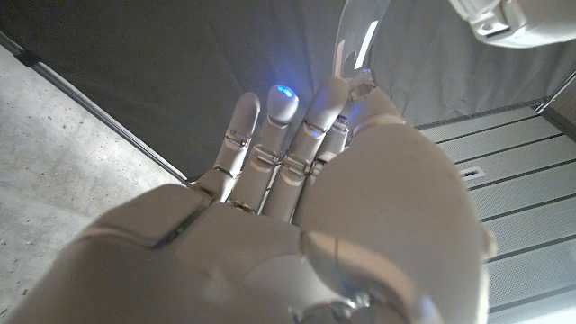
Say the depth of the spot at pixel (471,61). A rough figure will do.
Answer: Its depth is about 62 centimetres.
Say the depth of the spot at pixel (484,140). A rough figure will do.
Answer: Its depth is about 156 centimetres.
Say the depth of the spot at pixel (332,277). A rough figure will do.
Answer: Its depth is about 6 centimetres.
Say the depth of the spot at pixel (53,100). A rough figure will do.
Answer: Its depth is about 53 centimetres.
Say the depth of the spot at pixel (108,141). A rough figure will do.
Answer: Its depth is about 67 centimetres.
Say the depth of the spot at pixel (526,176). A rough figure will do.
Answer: Its depth is about 137 centimetres.
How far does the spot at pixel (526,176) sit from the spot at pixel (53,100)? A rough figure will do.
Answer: It's about 240 centimetres.
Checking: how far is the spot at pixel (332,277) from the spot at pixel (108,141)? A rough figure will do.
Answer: Straight line: 89 centimetres.
